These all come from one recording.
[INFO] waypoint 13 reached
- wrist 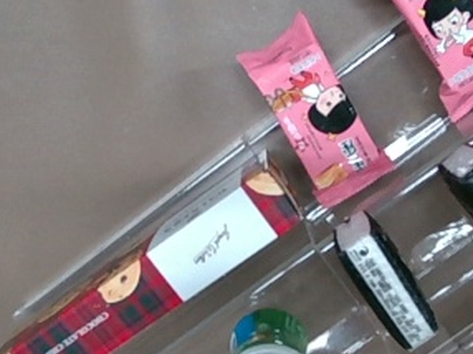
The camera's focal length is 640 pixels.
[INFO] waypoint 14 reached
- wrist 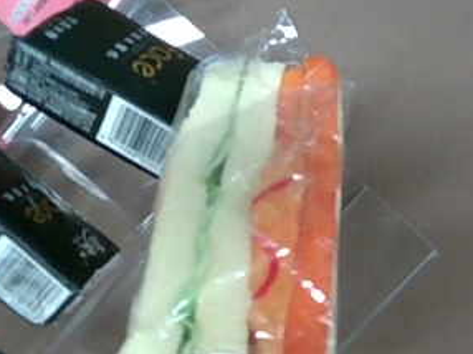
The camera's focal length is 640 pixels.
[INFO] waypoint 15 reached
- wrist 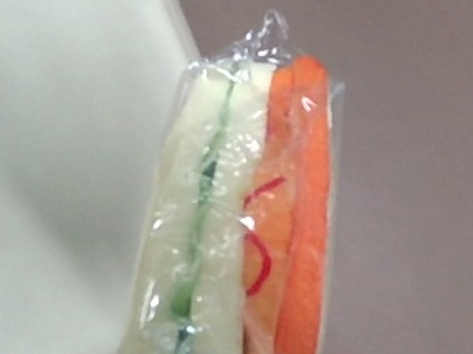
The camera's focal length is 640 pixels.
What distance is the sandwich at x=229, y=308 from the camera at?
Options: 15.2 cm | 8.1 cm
15.2 cm
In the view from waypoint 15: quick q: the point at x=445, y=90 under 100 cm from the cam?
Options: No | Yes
Yes
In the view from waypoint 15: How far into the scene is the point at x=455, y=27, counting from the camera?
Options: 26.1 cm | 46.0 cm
46.0 cm
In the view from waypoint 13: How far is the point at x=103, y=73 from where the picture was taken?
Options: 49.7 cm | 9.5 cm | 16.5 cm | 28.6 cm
49.7 cm
